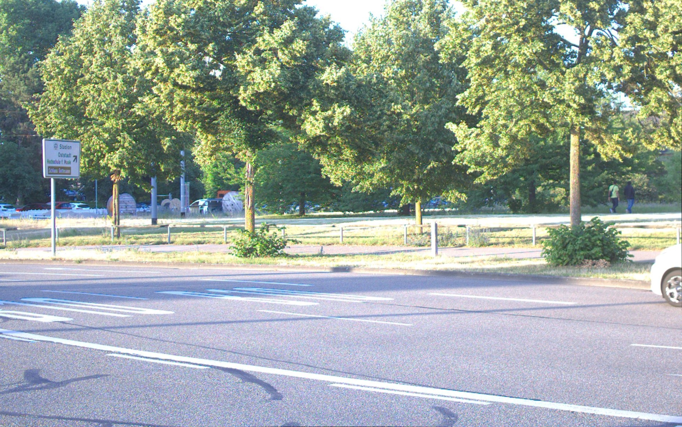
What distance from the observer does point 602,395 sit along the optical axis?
9.83 m

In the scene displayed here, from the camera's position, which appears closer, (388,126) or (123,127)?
(388,126)

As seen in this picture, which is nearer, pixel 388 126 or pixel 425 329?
pixel 425 329

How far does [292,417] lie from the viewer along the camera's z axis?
8.64m

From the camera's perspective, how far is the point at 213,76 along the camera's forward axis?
3142 cm

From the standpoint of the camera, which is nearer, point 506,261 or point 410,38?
point 506,261

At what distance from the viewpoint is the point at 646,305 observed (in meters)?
18.9

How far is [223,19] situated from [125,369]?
21887mm

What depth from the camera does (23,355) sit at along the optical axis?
12168mm

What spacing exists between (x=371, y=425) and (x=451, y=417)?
0.73 metres

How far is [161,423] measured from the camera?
8.47m

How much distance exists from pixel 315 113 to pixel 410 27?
892cm

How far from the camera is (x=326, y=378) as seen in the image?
421 inches

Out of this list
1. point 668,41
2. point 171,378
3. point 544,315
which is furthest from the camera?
point 668,41

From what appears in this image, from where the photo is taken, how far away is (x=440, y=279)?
2514 cm

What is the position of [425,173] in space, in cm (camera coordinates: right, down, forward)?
(275, -113, 3857)

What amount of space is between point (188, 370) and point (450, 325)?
208 inches

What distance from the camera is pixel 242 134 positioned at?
33.6 m

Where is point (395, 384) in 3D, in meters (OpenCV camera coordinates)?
(0.48, 1.49, 10.39)

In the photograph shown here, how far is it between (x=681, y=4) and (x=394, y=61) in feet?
49.0

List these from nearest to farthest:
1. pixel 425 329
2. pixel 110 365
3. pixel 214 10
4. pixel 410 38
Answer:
pixel 110 365 → pixel 425 329 → pixel 214 10 → pixel 410 38

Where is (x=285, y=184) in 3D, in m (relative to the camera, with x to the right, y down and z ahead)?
(-3.48, -1.58, 79.07)

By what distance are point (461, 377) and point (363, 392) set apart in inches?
48.7
